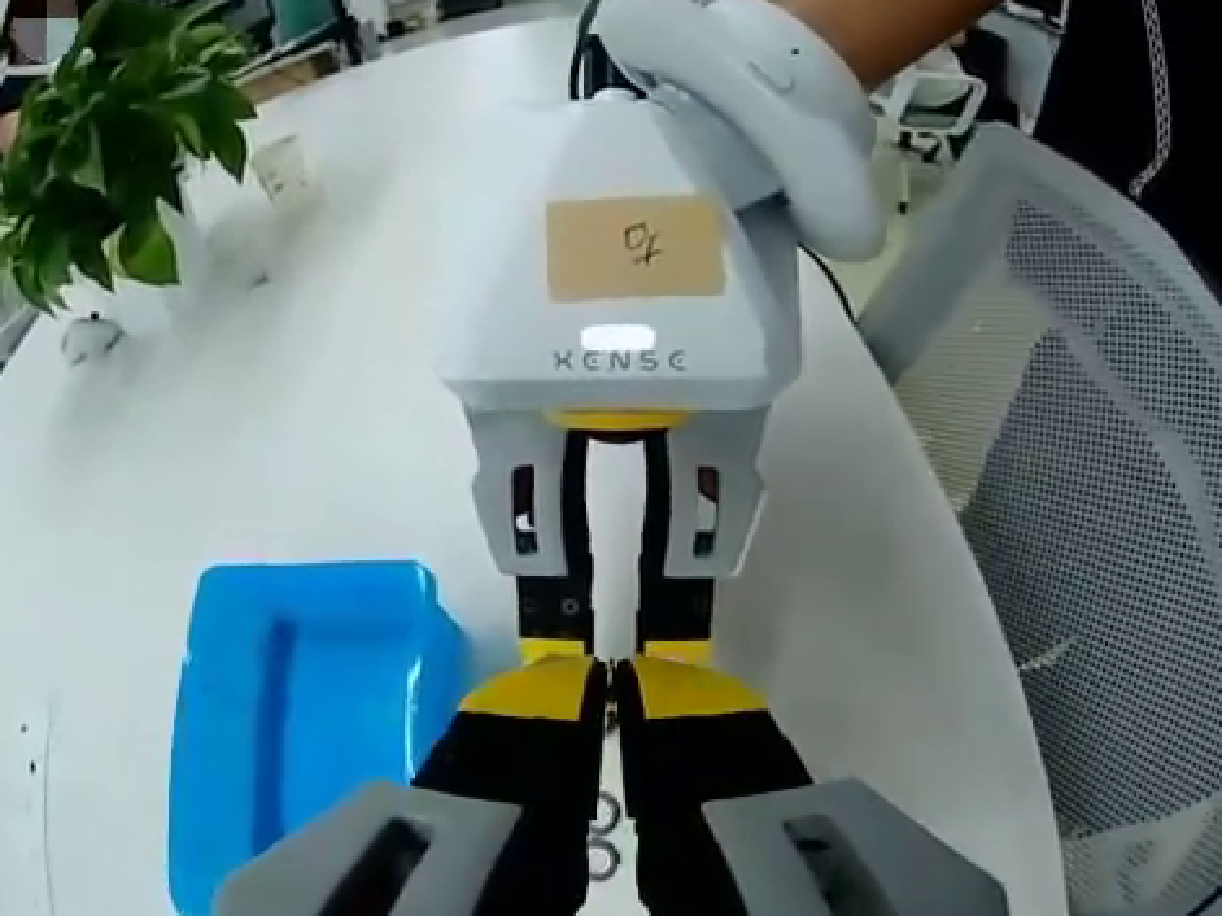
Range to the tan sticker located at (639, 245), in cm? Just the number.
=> 8
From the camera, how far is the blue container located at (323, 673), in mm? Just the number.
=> 211
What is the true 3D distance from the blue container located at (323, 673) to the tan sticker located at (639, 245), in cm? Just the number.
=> 24
